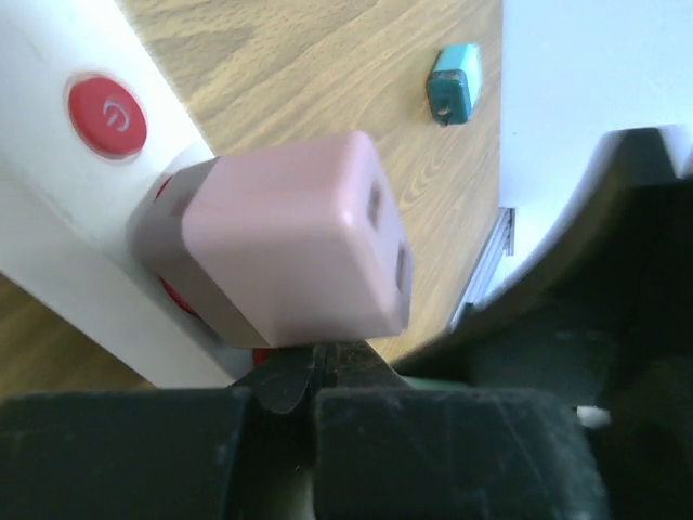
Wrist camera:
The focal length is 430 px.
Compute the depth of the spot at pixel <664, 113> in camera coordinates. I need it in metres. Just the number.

0.494

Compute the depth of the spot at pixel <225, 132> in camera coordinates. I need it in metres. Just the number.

0.154

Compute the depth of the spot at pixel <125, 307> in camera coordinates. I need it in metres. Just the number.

0.098

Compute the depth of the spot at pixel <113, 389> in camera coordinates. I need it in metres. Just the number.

0.130

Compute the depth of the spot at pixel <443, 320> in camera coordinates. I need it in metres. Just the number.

0.454

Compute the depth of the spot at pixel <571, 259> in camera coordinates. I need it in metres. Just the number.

0.097

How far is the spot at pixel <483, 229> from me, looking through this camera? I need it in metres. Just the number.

0.559

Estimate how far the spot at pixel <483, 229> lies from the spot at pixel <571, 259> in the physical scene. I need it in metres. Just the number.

0.481

